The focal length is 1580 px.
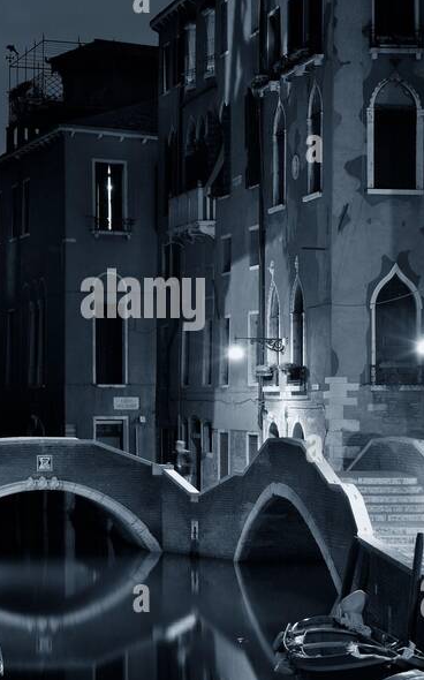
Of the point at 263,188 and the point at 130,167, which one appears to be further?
the point at 130,167

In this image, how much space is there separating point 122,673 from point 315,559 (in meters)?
9.77

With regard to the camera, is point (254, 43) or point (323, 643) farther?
point (254, 43)

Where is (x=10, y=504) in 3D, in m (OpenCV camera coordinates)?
(-5.81, 4.75, 45.47)

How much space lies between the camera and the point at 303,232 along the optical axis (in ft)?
89.9

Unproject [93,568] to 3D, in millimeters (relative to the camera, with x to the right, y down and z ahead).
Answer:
(-2275, 4407, 30361)

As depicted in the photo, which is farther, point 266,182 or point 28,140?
point 28,140

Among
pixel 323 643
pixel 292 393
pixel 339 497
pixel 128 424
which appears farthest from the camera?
pixel 128 424

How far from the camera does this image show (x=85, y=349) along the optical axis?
115ft

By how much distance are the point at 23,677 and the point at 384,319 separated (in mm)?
9151

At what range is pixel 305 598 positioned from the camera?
85.6 ft

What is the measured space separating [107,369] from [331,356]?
10.1 meters

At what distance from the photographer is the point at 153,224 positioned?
36.2m

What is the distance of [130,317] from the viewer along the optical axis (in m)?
35.3

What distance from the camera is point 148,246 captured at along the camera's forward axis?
118 ft

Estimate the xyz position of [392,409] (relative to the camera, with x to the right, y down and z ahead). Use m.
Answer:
(2.93, 1.13, 25.86)

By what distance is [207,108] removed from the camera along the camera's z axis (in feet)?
109

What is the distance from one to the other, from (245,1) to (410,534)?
42.7ft

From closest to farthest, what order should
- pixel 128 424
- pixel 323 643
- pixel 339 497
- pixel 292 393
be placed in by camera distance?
pixel 323 643
pixel 339 497
pixel 292 393
pixel 128 424

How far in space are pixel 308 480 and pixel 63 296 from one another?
11.7 metres

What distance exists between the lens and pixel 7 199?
1574 inches

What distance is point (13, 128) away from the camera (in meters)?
41.1

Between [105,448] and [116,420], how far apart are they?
169 inches
